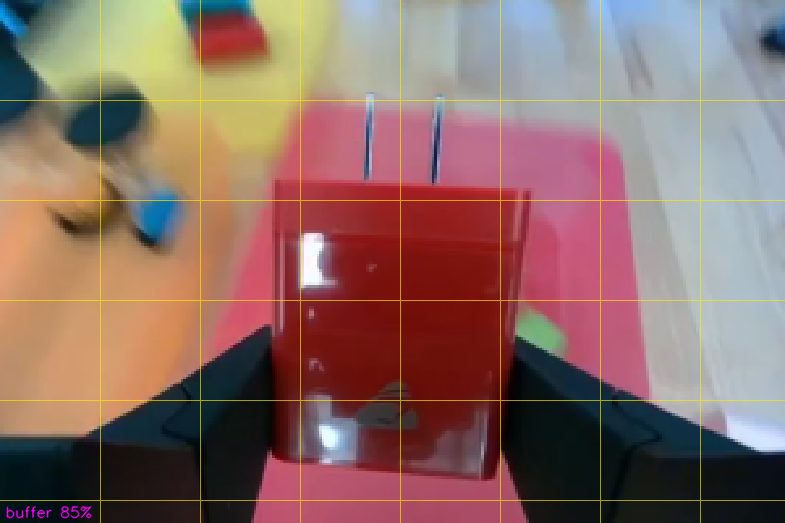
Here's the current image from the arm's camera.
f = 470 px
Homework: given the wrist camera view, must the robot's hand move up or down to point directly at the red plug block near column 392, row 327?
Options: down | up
up
